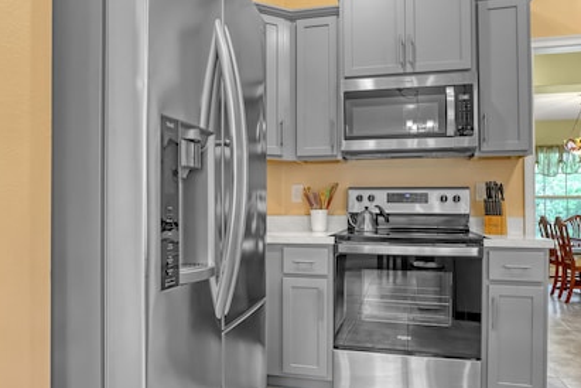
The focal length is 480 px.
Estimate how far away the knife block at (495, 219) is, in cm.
310.9
